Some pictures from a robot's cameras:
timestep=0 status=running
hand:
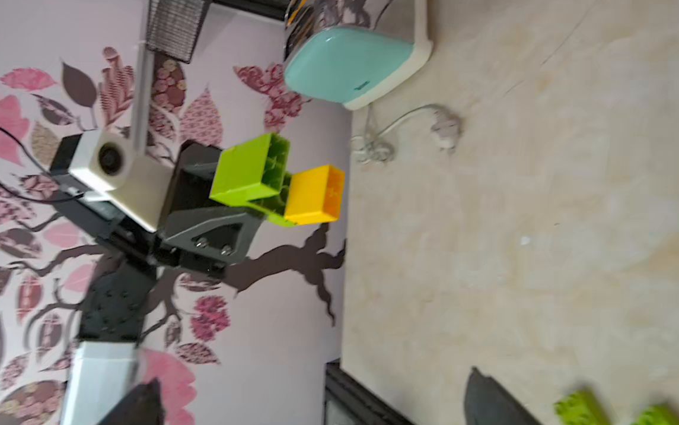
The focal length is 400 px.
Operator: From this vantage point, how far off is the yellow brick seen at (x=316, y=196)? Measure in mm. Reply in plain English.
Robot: 256 mm or so.
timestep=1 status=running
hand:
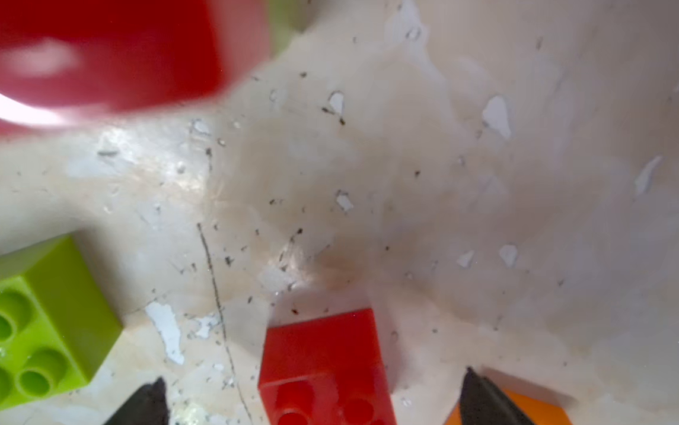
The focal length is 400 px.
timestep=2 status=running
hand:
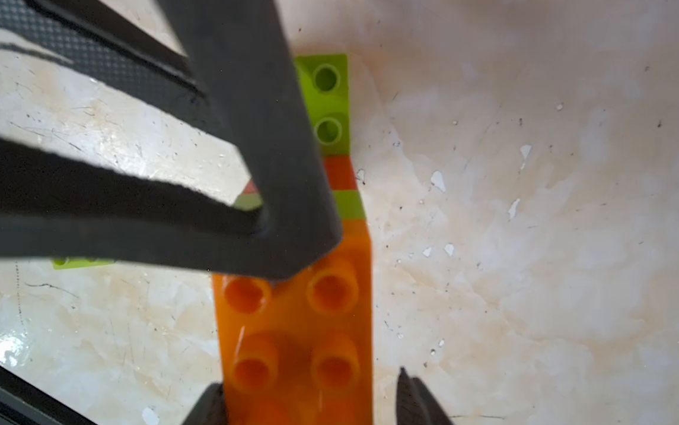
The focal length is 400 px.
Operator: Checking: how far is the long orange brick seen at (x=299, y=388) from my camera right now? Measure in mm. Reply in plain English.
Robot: The long orange brick seen at (x=299, y=388) sits about 86 mm away.
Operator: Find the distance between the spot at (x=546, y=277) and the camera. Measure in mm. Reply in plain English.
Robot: It's roughly 222 mm from the lens.
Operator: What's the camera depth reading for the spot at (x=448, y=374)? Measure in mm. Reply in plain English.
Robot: Around 240 mm.
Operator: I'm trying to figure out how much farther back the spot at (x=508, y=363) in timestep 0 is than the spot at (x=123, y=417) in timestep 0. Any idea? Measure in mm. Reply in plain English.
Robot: Estimated 407 mm.
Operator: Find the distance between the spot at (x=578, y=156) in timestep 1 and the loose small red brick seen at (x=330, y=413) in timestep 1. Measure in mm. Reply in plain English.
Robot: 86 mm
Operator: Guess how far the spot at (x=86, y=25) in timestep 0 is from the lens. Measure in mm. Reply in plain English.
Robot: Maybe 717 mm.
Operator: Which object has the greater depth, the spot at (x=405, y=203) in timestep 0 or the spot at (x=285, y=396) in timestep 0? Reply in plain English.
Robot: I'd go with the spot at (x=285, y=396) in timestep 0.
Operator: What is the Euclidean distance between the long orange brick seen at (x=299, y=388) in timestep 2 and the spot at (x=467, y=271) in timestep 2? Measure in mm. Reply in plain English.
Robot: It's about 154 mm.
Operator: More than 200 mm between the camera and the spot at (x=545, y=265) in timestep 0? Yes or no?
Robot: Yes.
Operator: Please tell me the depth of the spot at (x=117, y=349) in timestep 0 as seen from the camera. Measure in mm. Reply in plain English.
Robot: Roughly 381 mm.
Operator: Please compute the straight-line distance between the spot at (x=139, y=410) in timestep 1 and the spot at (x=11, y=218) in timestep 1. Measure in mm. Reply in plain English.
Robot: roughly 61 mm
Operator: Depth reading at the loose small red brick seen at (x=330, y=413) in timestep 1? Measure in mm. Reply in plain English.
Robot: It's about 104 mm away.
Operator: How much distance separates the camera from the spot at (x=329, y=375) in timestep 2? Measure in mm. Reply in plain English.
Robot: It's about 83 mm away.
